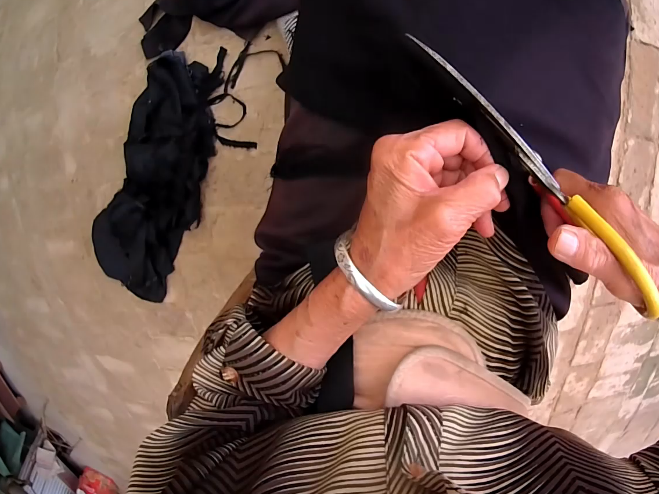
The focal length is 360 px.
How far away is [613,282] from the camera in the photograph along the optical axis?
142mm

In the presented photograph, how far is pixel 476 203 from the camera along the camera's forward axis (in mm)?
172

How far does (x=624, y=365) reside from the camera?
34.53 inches

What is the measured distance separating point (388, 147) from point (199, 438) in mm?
244

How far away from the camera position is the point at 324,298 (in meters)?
0.215

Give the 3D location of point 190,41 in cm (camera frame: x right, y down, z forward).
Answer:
(-33.4, -43.7, 65.3)

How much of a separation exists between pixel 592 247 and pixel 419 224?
0.090 m

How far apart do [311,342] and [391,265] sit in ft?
0.268

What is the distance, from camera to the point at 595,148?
0.223m

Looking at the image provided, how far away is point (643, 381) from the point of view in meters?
0.905

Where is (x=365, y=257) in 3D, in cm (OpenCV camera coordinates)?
(2.0, 0.6, 19.5)

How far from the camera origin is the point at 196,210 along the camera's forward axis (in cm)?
77.8

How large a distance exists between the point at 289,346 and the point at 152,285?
0.777m

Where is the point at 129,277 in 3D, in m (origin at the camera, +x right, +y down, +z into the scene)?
(-0.557, 0.076, 0.863)

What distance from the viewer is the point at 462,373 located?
26.2 centimetres

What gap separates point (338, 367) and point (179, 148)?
62.8cm

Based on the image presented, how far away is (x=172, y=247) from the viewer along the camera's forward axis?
2.765 feet

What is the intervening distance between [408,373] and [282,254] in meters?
0.158
